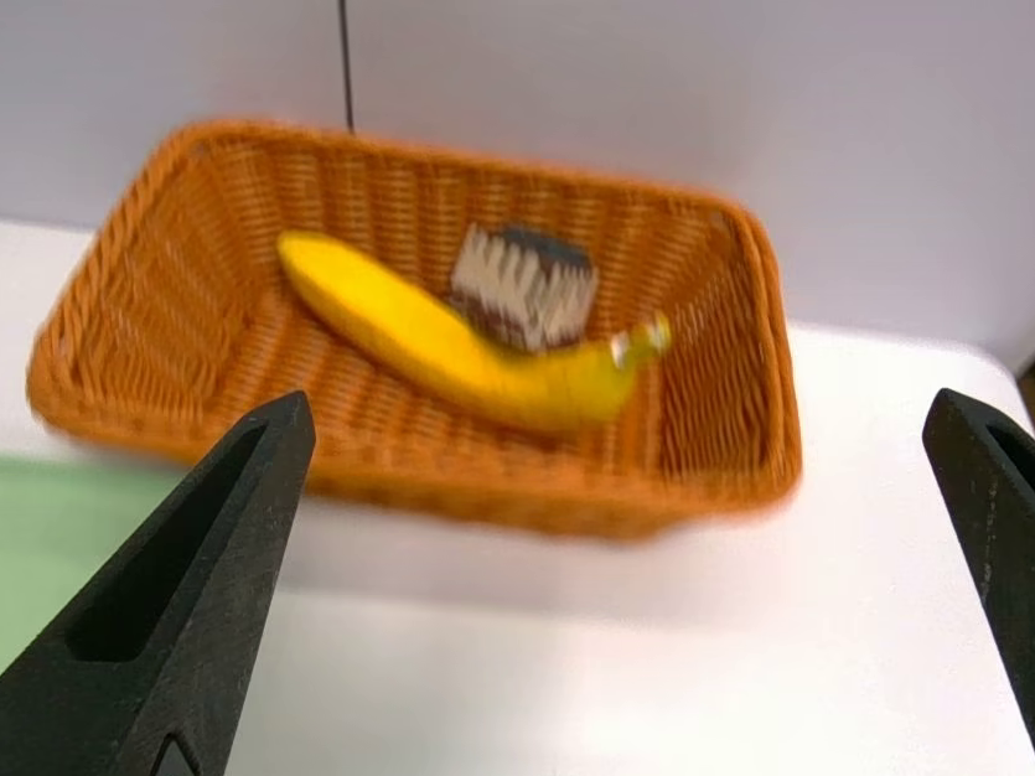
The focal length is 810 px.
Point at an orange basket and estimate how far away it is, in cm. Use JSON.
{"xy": [179, 339], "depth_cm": 37.1}
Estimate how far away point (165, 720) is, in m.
0.077
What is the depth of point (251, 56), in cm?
37.5
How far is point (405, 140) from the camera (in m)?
0.405
